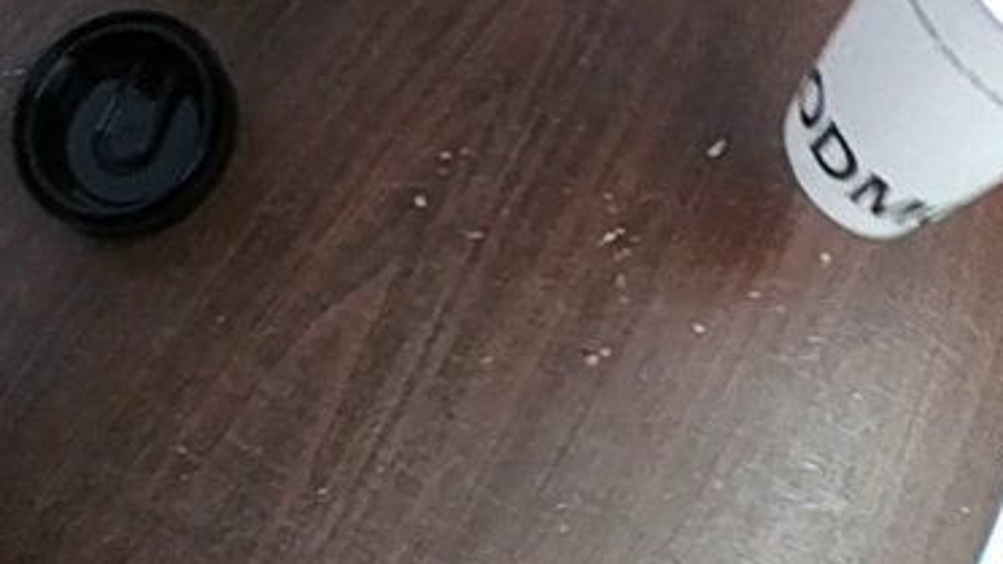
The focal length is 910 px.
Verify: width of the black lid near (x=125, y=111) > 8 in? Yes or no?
No
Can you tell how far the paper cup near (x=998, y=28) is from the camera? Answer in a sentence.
The camera is separated from the paper cup near (x=998, y=28) by 7.3 in.
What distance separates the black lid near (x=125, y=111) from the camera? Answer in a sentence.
The distance from the camera to the black lid near (x=125, y=111) is 13.7 in.
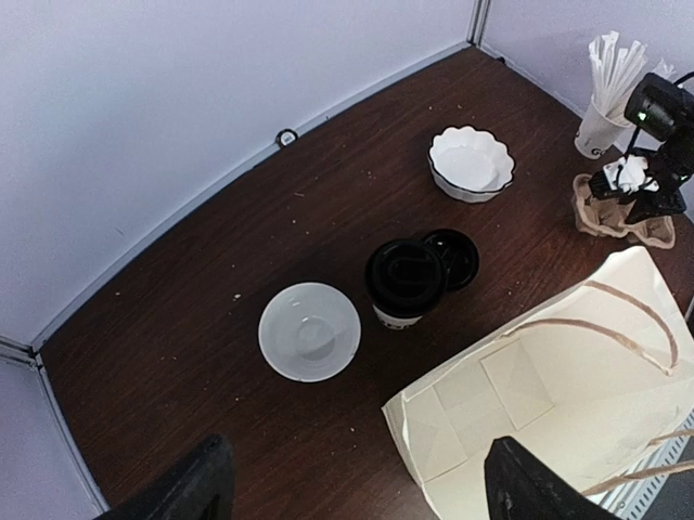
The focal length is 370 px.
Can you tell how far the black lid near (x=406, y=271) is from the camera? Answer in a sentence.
The camera is separated from the black lid near (x=406, y=271) by 14.6 in.
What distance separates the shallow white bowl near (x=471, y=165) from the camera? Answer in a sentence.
The distance from the camera to the shallow white bowl near (x=471, y=165) is 22.1 in.
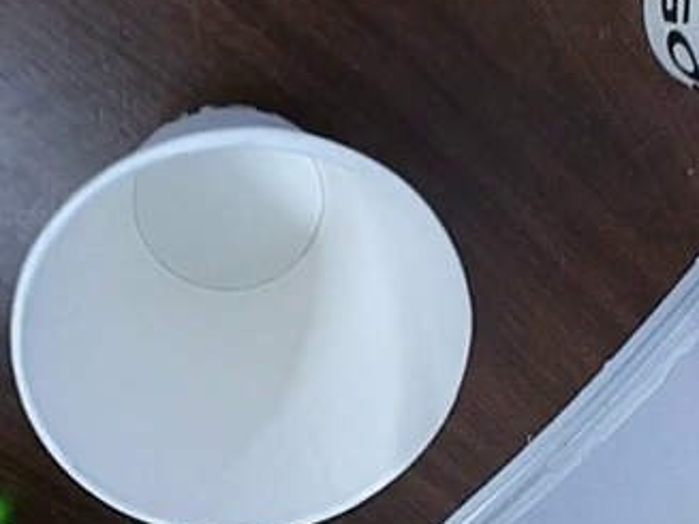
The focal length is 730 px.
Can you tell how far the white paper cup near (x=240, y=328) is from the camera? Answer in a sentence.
The camera is separated from the white paper cup near (x=240, y=328) by 8.6 in.
